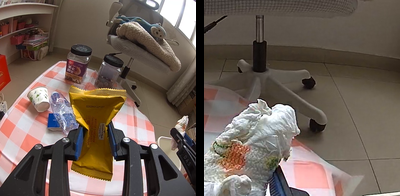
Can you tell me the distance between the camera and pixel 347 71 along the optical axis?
1348mm

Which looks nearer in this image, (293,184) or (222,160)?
(222,160)

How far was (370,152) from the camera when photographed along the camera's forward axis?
807 mm

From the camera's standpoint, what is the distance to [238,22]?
1.197 metres

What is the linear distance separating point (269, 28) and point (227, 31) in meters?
0.243

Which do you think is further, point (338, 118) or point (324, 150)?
point (338, 118)

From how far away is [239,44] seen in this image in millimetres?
1267

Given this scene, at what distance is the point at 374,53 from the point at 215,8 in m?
1.210

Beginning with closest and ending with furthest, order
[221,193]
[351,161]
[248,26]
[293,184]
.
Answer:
1. [221,193]
2. [293,184]
3. [351,161]
4. [248,26]

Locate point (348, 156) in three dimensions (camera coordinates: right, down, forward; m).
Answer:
(0.172, 0.198, 0.775)

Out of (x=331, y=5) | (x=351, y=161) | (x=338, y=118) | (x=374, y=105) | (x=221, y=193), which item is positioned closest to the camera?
(x=221, y=193)

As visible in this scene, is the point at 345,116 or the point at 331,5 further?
the point at 345,116

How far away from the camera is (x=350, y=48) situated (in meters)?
1.393

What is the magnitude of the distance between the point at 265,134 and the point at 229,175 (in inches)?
1.03

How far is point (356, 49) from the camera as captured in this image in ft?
4.596

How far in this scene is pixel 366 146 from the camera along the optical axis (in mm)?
832

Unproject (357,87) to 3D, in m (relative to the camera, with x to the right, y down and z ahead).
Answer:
(0.308, -0.060, 1.204)

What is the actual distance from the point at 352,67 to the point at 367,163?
0.786 meters

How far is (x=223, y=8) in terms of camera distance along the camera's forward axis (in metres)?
0.430

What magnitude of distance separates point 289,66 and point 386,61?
0.681 meters

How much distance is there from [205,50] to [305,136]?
837 millimetres

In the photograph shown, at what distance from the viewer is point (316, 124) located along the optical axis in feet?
2.723

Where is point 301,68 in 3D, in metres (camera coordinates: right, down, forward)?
(-0.001, -0.168, 1.289)
